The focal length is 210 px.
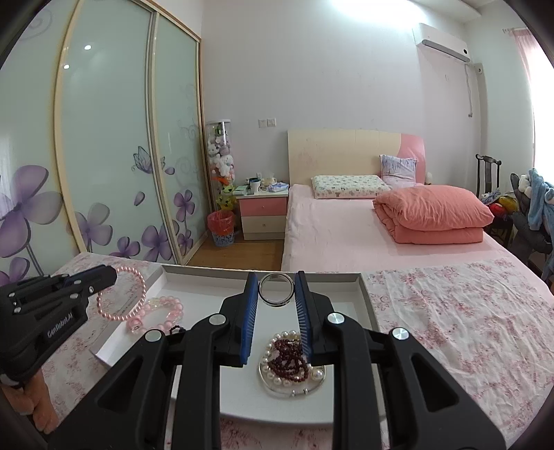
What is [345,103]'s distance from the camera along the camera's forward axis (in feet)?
5.932

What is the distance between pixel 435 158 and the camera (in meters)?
1.878

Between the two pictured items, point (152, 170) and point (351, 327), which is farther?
point (152, 170)

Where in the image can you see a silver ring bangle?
(276, 290)

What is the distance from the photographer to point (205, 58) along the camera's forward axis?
1.701 m

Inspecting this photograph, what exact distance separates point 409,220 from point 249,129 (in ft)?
5.648

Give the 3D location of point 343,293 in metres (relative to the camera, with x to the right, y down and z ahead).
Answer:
(0.097, 0.099, 0.289)

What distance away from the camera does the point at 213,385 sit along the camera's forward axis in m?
0.046

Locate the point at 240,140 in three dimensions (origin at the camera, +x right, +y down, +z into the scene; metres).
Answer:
(-0.365, -0.863, 2.049)

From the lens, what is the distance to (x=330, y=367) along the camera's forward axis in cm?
18.5

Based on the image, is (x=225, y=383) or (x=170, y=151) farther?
(x=170, y=151)

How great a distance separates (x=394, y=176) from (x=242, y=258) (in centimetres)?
161.7

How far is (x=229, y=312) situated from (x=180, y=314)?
22.5cm

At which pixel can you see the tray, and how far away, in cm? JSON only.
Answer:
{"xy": [367, 305], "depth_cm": 23.8}

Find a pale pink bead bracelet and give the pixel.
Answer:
(159, 312)

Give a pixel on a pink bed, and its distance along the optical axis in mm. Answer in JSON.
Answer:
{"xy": [346, 235], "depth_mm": 1115}

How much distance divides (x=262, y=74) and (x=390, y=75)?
4.429 ft

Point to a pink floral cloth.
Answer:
[450, 318]

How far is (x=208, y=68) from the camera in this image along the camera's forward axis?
5.742ft

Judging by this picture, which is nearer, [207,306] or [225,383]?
[225,383]

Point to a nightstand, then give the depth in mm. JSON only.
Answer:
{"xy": [263, 211], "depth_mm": 1940}

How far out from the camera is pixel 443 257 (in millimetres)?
814

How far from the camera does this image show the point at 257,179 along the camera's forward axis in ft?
6.898
